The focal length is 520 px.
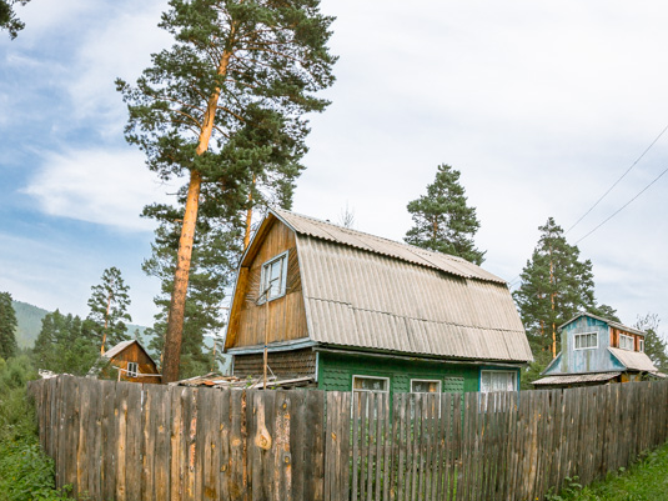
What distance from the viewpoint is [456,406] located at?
7.36 m

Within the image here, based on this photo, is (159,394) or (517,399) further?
(517,399)

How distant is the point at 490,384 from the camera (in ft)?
56.1

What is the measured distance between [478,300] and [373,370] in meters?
5.82

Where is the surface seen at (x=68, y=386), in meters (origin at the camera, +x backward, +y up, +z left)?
(-9.03, -2.41, 4.68)

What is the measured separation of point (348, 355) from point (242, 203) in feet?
23.4

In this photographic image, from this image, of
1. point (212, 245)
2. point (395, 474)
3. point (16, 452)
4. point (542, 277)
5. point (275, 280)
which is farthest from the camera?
point (542, 277)

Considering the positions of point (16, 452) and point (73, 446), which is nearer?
point (73, 446)

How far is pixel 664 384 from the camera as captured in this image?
14595 millimetres

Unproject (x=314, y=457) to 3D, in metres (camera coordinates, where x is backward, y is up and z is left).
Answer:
(-6.08, -2.50, 0.24)

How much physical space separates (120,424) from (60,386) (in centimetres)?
280

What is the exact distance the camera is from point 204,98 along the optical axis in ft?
58.7

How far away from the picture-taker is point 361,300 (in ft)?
48.1

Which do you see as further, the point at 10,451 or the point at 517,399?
the point at 10,451

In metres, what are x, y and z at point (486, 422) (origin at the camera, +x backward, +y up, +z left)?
(-7.71, -2.64, -2.33)

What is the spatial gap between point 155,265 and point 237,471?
39302 millimetres

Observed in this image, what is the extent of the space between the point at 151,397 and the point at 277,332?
801 centimetres

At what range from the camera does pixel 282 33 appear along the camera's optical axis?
1756 cm

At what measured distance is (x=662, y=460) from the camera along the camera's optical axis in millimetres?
12088

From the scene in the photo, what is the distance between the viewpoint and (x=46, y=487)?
27.0ft

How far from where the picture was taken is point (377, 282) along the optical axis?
15.5 meters

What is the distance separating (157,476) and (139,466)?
1.30 ft

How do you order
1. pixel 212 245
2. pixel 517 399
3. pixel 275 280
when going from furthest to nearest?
pixel 212 245 → pixel 275 280 → pixel 517 399
